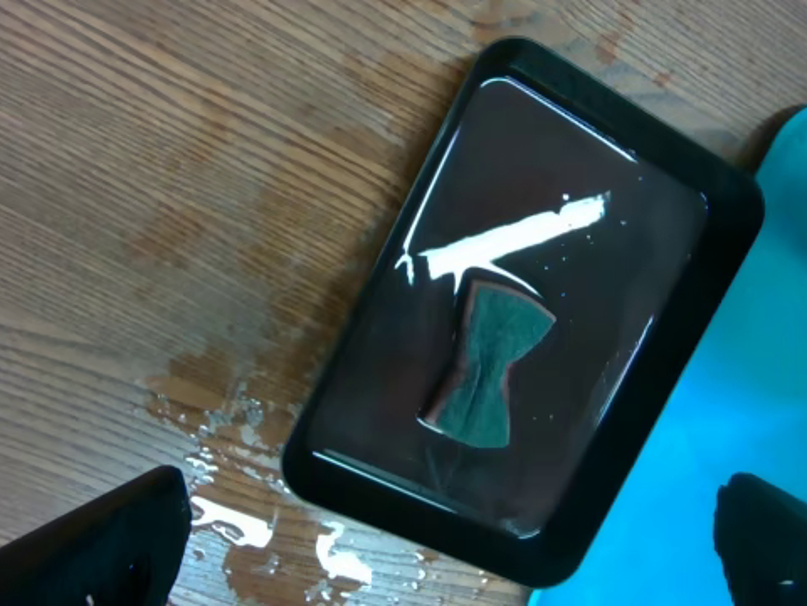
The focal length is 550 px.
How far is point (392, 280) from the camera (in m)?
0.322
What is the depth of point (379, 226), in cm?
31.9
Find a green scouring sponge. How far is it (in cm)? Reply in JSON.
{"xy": [506, 318], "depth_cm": 30.8}
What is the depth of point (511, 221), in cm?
32.8
